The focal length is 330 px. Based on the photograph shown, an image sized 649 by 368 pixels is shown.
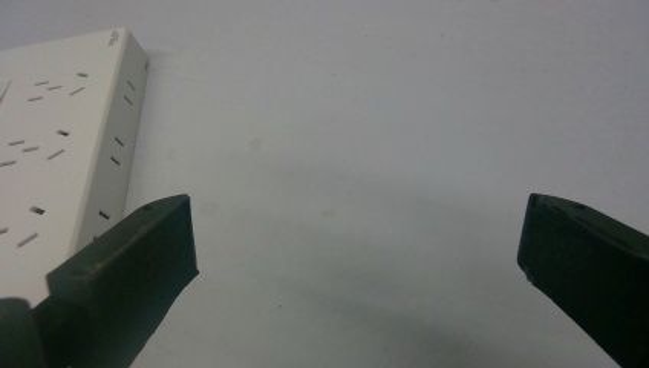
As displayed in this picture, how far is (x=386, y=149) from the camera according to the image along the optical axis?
171 mm

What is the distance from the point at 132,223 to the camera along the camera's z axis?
73 mm

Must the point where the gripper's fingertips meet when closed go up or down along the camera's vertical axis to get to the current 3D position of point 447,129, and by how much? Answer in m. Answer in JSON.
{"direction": "up", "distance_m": 0.035}

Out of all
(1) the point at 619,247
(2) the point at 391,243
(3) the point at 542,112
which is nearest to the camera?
(1) the point at 619,247

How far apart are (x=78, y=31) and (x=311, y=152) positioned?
229 mm

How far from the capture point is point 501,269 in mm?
134

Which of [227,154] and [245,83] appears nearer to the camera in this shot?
[227,154]

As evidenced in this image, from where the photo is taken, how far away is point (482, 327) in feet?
0.41

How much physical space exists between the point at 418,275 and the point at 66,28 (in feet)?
1.05

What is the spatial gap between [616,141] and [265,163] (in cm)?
17.3

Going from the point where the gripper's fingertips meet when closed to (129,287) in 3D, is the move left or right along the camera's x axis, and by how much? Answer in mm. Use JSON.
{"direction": "left", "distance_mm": 47}

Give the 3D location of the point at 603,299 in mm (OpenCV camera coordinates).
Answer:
(58, 24, 68)

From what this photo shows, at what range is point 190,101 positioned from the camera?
0.668ft

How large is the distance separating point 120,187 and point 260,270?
0.286 feet

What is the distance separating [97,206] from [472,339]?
166 mm

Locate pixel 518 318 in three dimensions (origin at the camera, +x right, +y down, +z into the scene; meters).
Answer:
(0.073, 0.051, 0.124)

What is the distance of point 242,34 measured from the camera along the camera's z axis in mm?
234

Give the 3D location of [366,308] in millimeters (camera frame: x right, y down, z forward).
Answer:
(17, 50, 132)

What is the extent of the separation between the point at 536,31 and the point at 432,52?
0.07 meters

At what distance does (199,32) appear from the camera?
9.47 inches

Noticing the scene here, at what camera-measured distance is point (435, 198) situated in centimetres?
15.4

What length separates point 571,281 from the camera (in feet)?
0.25

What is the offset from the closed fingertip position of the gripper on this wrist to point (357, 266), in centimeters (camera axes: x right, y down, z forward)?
(0.5, 2.8, 2.8)

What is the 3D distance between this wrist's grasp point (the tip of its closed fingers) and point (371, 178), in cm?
5.3

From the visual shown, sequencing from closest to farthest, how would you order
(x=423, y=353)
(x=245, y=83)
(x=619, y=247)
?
(x=619, y=247)
(x=423, y=353)
(x=245, y=83)

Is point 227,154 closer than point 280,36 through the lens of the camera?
Yes
